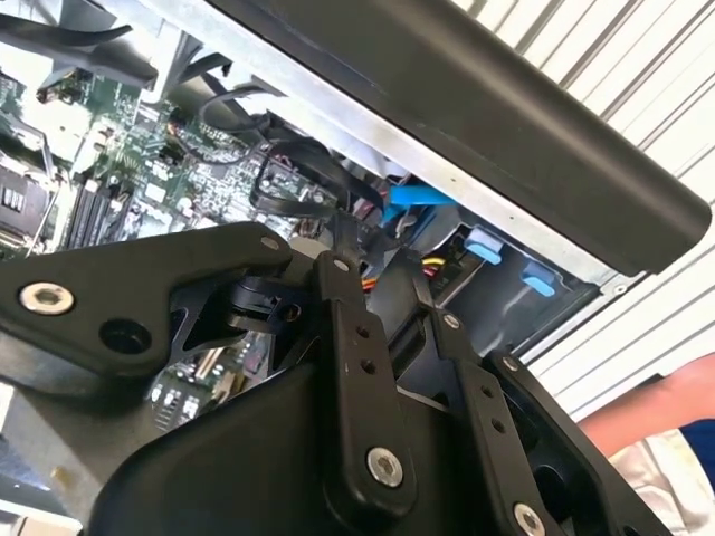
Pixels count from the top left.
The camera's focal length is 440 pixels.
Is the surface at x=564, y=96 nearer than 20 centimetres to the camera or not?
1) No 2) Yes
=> 2
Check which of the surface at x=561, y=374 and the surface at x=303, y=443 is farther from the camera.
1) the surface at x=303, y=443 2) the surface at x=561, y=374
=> 2
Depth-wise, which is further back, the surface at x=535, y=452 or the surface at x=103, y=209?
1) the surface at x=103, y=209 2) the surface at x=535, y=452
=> 1
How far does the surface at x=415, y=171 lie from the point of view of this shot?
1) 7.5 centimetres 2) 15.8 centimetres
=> 2
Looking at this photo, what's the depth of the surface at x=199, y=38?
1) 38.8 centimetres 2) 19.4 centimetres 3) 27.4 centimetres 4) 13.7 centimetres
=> 4
